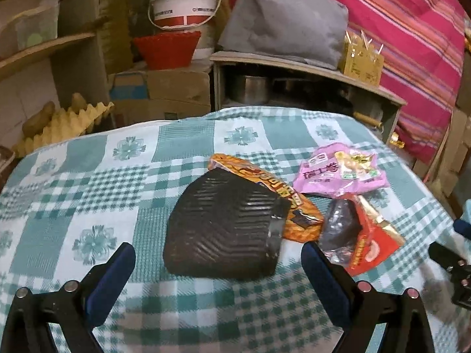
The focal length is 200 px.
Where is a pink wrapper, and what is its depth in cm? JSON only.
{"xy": [342, 175], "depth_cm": 18.8}
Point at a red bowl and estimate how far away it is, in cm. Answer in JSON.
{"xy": [168, 47], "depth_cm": 51.5}
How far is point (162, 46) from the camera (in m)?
0.509
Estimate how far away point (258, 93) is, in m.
0.724
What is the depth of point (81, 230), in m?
0.166
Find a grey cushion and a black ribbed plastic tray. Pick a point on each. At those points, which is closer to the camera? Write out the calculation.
Grey cushion: at (283, 21), depth ~ 51.1 cm
Black ribbed plastic tray: at (224, 231), depth ~ 12.3 cm
Compare the depths: 12.3 < 51.1
Closer to the camera: black ribbed plastic tray
